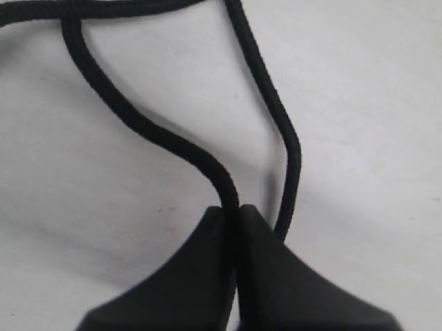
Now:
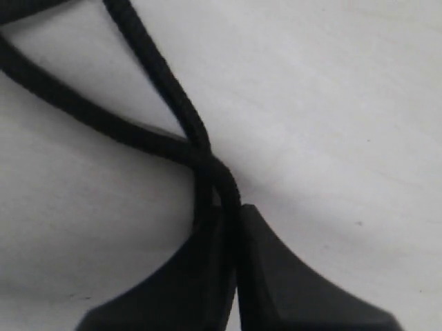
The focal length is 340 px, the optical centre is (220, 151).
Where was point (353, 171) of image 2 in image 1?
[427, 159]
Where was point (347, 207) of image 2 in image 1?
[422, 186]
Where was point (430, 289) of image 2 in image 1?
out of view
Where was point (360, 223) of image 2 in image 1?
[433, 199]
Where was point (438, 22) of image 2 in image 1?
out of view
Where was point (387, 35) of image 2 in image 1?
out of view
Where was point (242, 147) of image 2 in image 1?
[347, 145]
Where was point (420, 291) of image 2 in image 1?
out of view
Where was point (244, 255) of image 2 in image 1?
on the gripper
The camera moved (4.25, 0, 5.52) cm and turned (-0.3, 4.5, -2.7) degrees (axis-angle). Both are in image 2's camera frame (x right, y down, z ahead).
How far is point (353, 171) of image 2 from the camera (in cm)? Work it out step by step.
In image 1: (427, 159)
Lens distortion: small
Without the rotation = (427, 159) rotated by (0.3, -4.5, 2.7) degrees = (391, 166)
Disparity in x = 391 - 353 = 38 px
Pixels from centre = 391 - 220 = 171 px
Depth = (focal length × move right - pixels from centre × move ahead) / disparity = (340 × 4.25 - 171 × 5.52) / 38 = (1445 - 943.92) / 38 = 501.08 / 38 = 13.2 cm
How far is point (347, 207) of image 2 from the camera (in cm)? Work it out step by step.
In image 1: (422, 186)
Lens distortion: small
Without the rotation = (422, 186) rotated by (0.3, -4.5, 2.7) degrees = (386, 191)
Disparity in x = 386 - 347 = 39 px
Pixels from centre = 386 - 220 = 166 px
Depth = (focal length × move right - pixels from centre × move ahead) / disparity = (340 × 4.25 - 166 × 5.52) / 39 = (1445 - 916.32) / 39 = 528.68 / 39 = 13.6 cm
